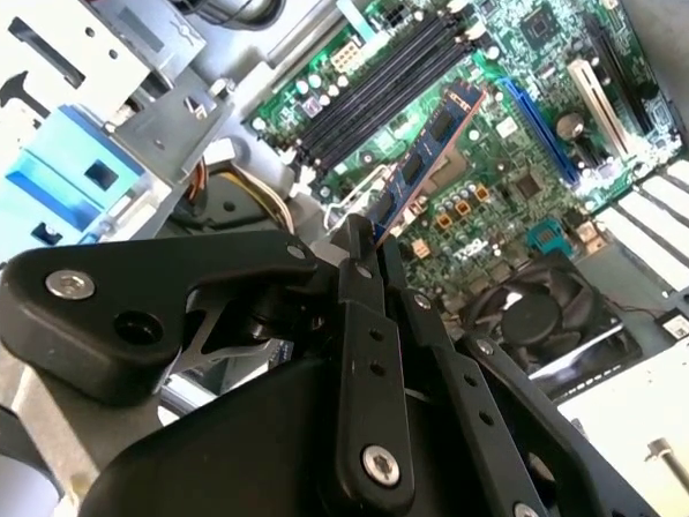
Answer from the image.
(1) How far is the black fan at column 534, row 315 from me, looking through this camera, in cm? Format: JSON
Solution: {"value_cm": 31.5}
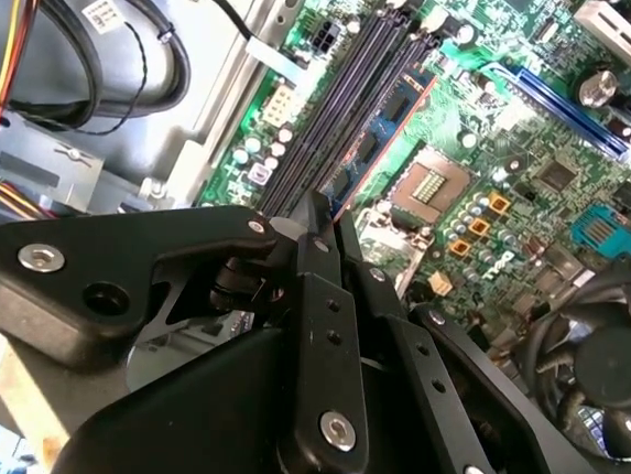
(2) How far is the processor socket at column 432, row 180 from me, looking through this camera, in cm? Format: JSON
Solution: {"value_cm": 26.8}
